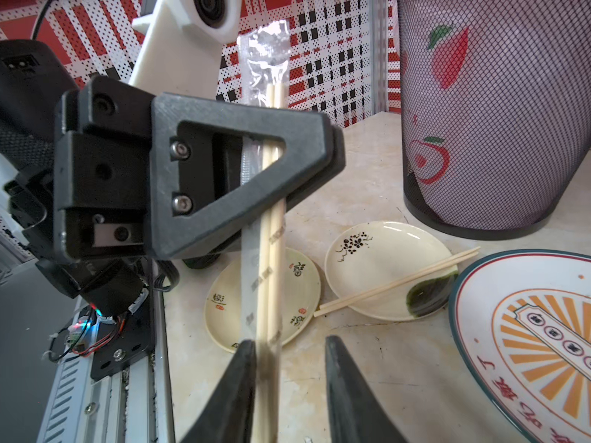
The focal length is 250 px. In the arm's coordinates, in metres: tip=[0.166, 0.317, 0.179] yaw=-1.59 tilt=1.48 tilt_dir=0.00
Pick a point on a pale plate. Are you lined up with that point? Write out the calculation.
Pale plate: at (222, 308)
Spot straight below the gripper: (289, 359)
Offset right in the picture ≈ -0.121 m
Offset up in the picture ≈ 0.163 m
Picture right, in the arm's axes = (cos(yaw), sin(yaw)) = (cos(-1.59), sin(-1.59)) = (-0.019, -1.000)
Picture up, in the arm's axes = (-sin(yaw), cos(yaw)) = (1.000, -0.019)
Move = offset right × picture right + offset up × picture up = -0.121 × (-0.019, -1.000) + 0.163 × (1.000, -0.019) = (0.165, 0.118) m
Goal = tip + move = (0.166, 0.317) + (0.165, 0.118) = (0.331, 0.435) m
Distance to move = √(0.165² + 0.118²) = 0.203 m
Lined up (within 0.02 m)? 0.203 ≥ 0.02, so no
